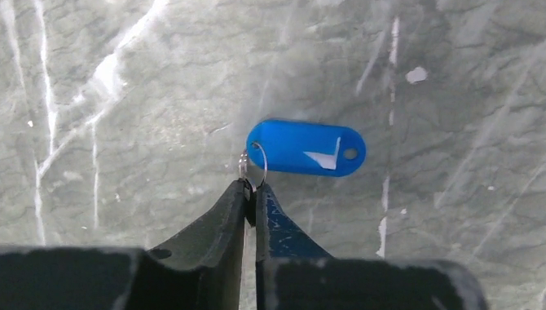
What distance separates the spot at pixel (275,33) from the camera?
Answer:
12.9 centimeters
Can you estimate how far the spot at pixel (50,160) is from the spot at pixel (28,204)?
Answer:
3.3 centimeters
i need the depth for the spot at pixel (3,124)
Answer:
15.6 centimeters
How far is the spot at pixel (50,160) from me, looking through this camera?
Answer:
16.2 centimeters
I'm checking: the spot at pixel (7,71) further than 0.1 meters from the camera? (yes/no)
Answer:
yes
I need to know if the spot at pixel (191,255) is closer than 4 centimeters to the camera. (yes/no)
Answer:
no
